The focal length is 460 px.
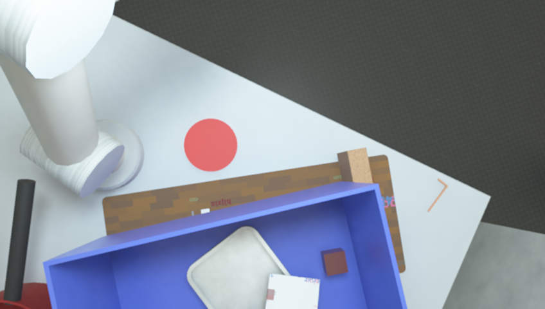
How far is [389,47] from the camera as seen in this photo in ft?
5.53

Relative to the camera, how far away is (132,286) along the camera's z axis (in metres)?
0.74

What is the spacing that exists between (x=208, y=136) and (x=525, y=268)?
0.73m

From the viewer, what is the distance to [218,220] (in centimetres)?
54.4

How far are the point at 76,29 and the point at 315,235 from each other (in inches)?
21.13

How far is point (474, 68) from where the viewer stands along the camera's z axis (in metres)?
1.70

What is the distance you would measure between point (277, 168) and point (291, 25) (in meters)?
1.03

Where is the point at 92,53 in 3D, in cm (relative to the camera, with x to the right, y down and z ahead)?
(-29.7, -16.7, 75.7)

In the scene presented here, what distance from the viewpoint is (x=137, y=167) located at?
72.2cm

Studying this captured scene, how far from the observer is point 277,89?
1.65 meters

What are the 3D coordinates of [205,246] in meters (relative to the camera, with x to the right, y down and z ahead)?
(-0.109, 0.150, 0.748)

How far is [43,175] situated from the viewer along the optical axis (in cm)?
74.3

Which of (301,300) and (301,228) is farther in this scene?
(301,228)

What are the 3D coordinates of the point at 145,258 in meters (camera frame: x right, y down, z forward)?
(-0.206, 0.168, 0.742)

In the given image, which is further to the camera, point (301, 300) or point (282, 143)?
point (282, 143)

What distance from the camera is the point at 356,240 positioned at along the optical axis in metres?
0.72

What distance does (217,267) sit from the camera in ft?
2.44

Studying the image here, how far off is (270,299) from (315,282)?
7.4 cm

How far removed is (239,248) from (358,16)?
1203 millimetres

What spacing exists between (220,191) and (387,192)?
0.924ft
